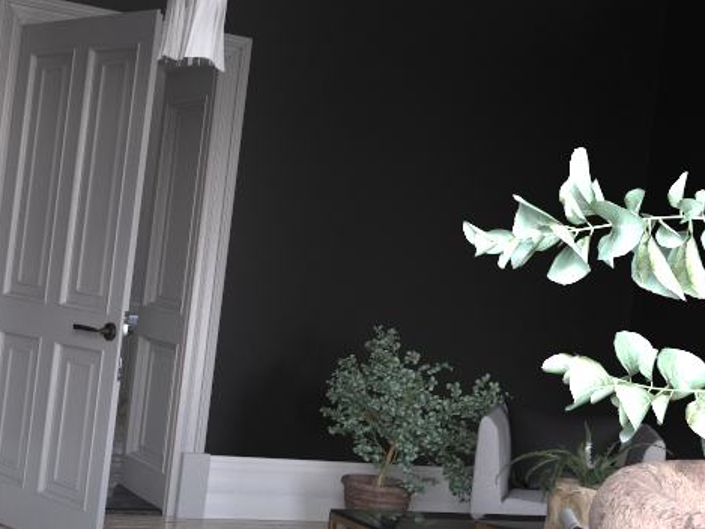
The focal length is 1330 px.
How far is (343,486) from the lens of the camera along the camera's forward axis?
7.40 m

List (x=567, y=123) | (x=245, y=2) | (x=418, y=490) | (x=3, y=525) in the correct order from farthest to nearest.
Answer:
(x=567, y=123), (x=245, y=2), (x=418, y=490), (x=3, y=525)

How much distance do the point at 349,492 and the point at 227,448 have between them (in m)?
0.76

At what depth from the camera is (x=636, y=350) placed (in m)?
0.65

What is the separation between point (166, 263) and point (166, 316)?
34 centimetres

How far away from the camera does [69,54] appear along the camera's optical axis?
6.07 meters

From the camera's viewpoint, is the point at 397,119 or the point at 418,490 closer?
the point at 418,490

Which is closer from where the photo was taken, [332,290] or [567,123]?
[332,290]

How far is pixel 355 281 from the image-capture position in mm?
7401

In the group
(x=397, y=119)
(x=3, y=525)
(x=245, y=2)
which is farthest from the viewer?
(x=397, y=119)

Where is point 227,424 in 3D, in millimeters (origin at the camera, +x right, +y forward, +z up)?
(-661, 7039, -849)

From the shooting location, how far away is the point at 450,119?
7.67 m

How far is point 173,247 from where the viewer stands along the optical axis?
7.27 meters

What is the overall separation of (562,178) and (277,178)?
192 cm

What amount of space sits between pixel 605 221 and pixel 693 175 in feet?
1.89

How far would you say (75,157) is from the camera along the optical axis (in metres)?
5.92

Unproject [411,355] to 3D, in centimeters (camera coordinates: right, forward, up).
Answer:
(30, 698, -47)

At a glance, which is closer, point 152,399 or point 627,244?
point 627,244

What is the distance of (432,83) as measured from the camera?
24.9 ft

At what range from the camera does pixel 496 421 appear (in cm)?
612

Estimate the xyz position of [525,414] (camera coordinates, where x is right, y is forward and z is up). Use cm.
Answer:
(81, 643, -71)

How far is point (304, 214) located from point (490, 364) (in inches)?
60.1

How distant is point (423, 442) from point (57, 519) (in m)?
1.82
